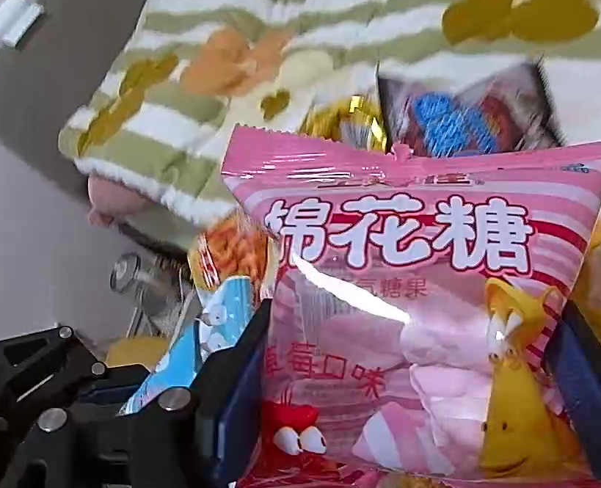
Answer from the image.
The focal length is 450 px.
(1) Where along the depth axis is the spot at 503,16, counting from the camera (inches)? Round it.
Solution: roughly 23 in
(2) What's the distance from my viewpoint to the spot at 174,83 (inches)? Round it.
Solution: roughly 34 in
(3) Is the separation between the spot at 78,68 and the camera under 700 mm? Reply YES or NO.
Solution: NO
